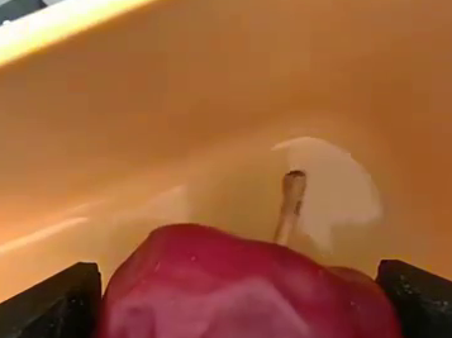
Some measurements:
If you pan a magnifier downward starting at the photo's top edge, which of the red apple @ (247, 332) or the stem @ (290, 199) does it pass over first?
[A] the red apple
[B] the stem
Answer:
B
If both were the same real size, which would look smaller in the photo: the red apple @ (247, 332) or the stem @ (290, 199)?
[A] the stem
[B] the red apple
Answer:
A
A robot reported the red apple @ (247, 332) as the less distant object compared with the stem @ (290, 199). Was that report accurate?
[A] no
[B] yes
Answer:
B
